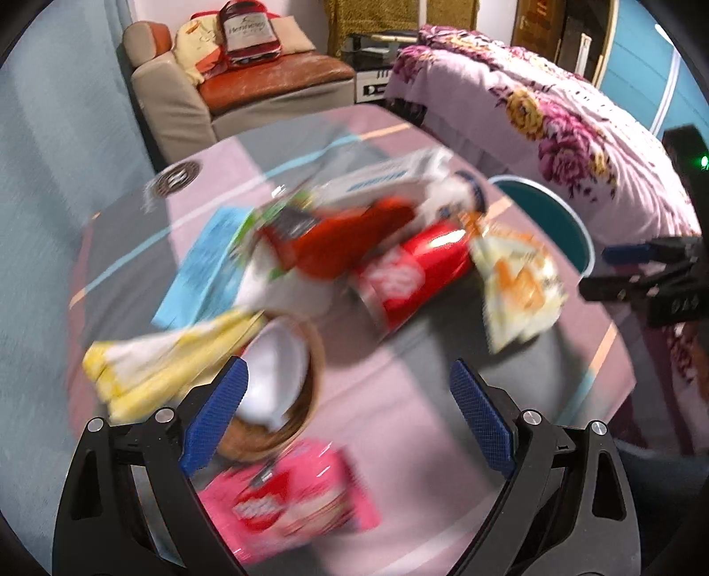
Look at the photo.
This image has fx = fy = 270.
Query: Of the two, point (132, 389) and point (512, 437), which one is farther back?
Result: Point (132, 389)
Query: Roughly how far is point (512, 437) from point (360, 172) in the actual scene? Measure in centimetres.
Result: Around 24.4 cm
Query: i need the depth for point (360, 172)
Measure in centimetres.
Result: Around 24.5 cm
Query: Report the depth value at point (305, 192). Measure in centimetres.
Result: Around 22.6 cm
